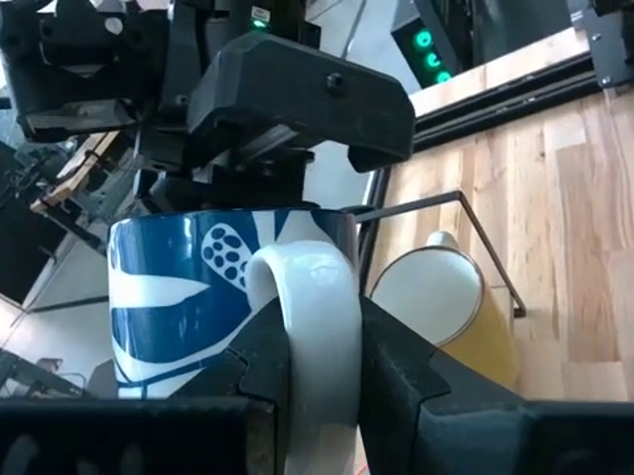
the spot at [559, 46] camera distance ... 71 centimetres
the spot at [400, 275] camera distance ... 38 centimetres
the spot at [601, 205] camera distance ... 50 centimetres
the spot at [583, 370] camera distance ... 40 centimetres
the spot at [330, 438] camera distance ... 8 centimetres
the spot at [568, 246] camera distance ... 49 centimetres
